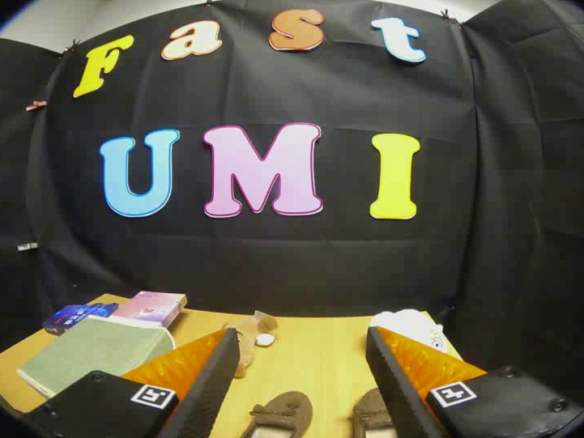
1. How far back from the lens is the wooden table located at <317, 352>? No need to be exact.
In this image, the depth of the wooden table located at <317, 352> is roughly 55 cm.
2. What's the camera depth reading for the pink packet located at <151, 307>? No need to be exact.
The distance from the camera to the pink packet located at <151, 307> is 60 cm.
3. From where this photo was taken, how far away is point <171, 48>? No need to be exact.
The estimated depth of point <171, 48> from the camera is 74 cm.
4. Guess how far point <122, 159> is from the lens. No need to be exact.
Point <122, 159> lies at roughly 79 cm from the camera.
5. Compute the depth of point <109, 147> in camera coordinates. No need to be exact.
Point <109, 147> is at a depth of 79 cm.
